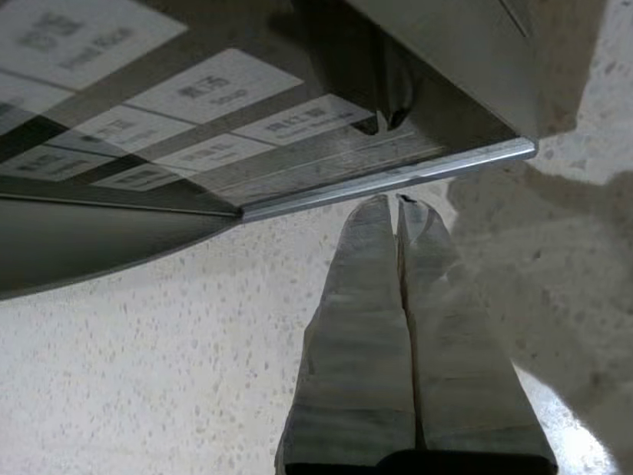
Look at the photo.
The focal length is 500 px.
**Question:** The spot at pixel (614,14) — depth?
(1) 22.9 centimetres
(2) 12.9 centimetres
**Answer:** 2

**Question:** the depth at the spot at pixel (603,439)?
(1) 13.2 centimetres
(2) 8.1 centimetres
**Answer:** 1

**Question:** Using depth, how far is the spot at pixel (603,439) from the spot at pixel (204,189)?
(1) 42.9 centimetres
(2) 23.6 centimetres
(3) 13.0 centimetres
(4) 7.2 centimetres
**Answer:** 3

**Question:** Need depth of the spot at pixel (557,167) from the camera.
(1) 7.1 centimetres
(2) 13.9 centimetres
(3) 3.7 centimetres
(4) 1.9 centimetres
**Answer:** 2

**Question:** Work out how far the spot at pixel (540,160) is from the camera's viewpoint.
(1) 20.1 centimetres
(2) 14.2 centimetres
(3) 28.5 centimetres
(4) 40.4 centimetres
**Answer:** 2

**Question:** If you stretched a string from the spot at pixel (557,167) straight to the spot at pixel (614,14), how long would it be?
(1) 4.3 centimetres
(2) 3.1 centimetres
**Answer:** 1

**Question:** distance camera the spot at pixel (589,324)
(1) 3.4 centimetres
(2) 13.4 centimetres
(3) 6.8 centimetres
(4) 26.5 centimetres
**Answer:** 2

